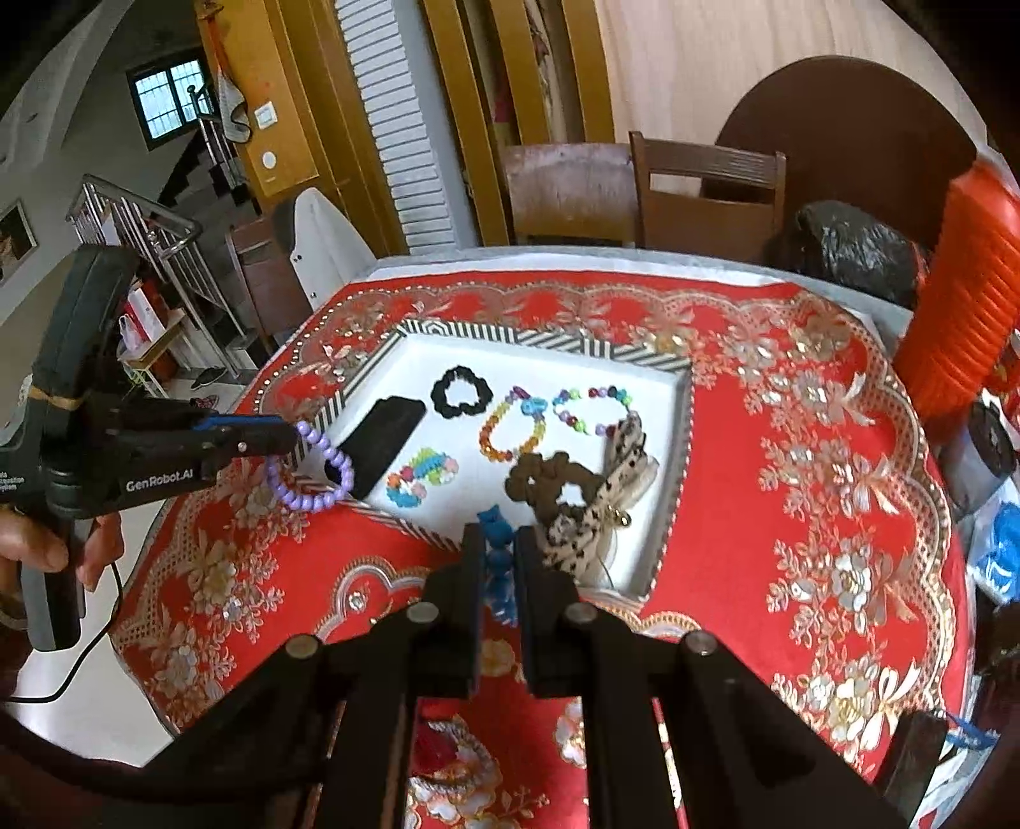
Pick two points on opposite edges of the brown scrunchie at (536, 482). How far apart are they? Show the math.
Physical span ≈ 4.7 cm
Edges: (534, 511), (569, 458)
Apparent span = √((569 - 534)² + (511 - 458)²) = 64 px
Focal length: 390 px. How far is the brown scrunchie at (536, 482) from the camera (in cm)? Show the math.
Depth = focal length · physical span / apparent span = 390 · 4.7 / 64 = 28.6 cm
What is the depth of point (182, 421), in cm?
17.8
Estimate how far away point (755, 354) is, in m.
0.364
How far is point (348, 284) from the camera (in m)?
0.669
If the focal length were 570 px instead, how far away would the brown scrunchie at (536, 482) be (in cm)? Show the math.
Depth = focal length · physical span / apparent span = 570 · 4.7 / 64 = 41.9 cm
